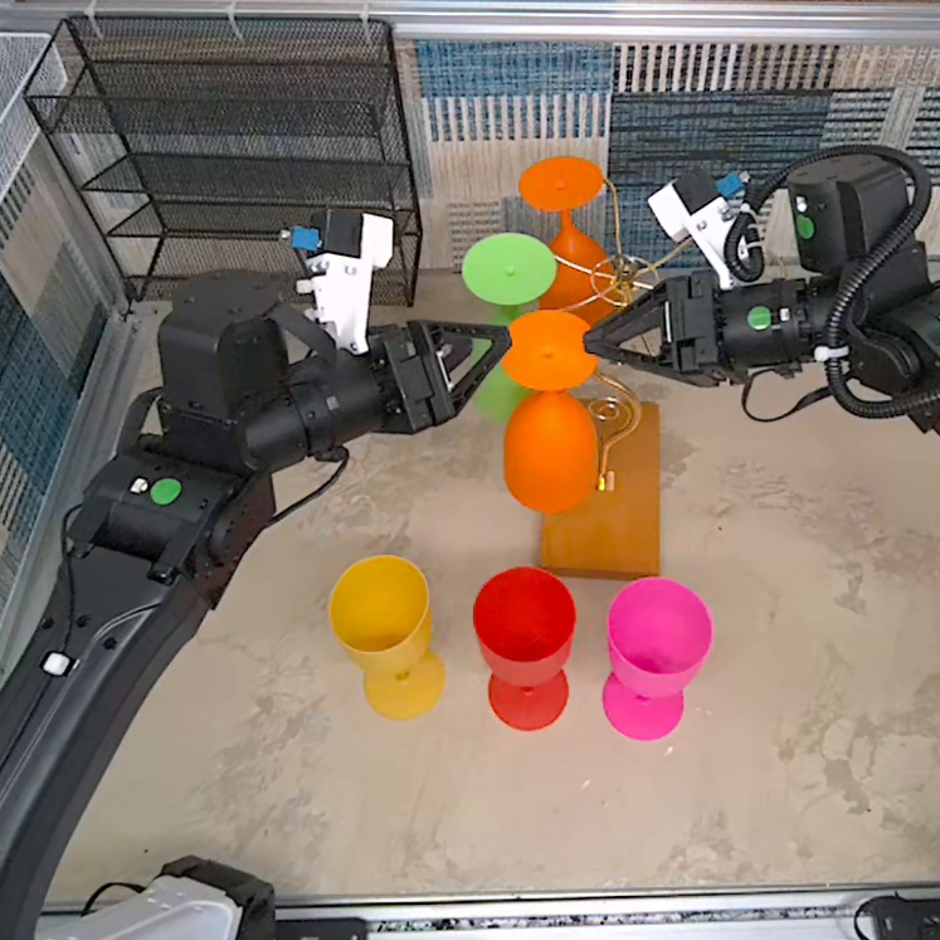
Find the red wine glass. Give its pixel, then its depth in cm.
(525, 642), 75.0 cm
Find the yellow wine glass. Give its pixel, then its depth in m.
(370, 612), 0.806 m
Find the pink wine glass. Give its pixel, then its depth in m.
(661, 632), 0.811 m
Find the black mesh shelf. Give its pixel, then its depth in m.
(223, 140), 1.110 m
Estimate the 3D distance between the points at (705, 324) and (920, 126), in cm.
66.6
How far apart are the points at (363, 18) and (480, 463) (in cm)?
47.6
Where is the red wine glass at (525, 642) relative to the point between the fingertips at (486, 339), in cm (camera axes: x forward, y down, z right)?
7.6, 23.6, 2.6
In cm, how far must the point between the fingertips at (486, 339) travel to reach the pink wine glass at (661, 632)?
31.4
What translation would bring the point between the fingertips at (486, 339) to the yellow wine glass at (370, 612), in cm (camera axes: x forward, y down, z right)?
13.3, 22.6, -10.5
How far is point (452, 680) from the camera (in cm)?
89.1
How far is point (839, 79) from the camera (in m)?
1.07
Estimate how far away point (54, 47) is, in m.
0.92
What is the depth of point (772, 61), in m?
1.05
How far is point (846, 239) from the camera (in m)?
0.57
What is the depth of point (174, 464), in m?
0.52
